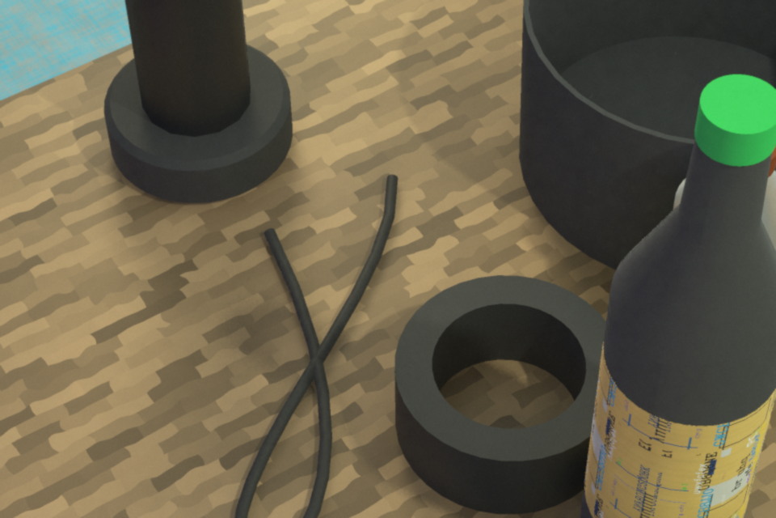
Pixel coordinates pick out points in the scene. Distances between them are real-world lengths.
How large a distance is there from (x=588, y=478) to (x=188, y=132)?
0.316 m

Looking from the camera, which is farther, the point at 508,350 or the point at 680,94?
the point at 680,94

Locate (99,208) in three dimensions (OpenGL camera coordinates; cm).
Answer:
(-16.2, 2.8, -103.6)

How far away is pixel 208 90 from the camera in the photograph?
0.997 meters

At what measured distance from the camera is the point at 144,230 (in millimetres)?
1025

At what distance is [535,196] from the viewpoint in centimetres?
102.8

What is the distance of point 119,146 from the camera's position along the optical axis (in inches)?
40.35

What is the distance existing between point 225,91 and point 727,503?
14.38 inches

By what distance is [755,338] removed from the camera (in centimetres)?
72.7

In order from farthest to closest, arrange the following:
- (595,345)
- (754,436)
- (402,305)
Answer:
(402,305)
(595,345)
(754,436)

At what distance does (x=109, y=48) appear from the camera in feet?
7.666

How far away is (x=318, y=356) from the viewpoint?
3.152 feet

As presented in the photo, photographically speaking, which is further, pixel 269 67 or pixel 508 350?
pixel 269 67

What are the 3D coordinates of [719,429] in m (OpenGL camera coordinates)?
(0.137, -0.070, -0.761)

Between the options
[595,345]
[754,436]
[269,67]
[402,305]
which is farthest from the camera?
[269,67]

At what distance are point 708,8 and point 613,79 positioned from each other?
7.1 cm

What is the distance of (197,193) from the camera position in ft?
3.365

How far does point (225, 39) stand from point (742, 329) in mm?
371

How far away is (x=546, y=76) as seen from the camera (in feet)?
3.106

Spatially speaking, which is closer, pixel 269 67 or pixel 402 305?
pixel 402 305

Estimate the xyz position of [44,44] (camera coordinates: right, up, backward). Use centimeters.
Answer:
(-43.7, 27.3, -234.3)

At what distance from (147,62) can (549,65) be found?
217 mm

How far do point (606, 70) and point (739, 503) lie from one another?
0.349m
